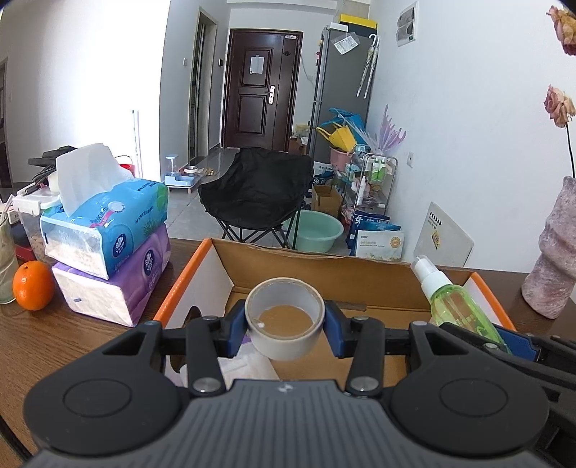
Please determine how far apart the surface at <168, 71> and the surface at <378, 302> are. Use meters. ~2.64 metres
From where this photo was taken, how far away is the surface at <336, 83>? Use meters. ~2.30 metres
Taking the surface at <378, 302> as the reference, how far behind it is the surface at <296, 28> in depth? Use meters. ~2.91 metres
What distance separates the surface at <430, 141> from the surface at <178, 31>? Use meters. ~2.43 metres
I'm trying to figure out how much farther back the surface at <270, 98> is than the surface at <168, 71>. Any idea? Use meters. ~1.85 metres
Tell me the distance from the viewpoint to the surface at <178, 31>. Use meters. ~1.85 metres
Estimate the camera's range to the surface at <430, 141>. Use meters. ~1.26 metres
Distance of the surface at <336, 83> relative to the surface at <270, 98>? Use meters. ~1.84 metres
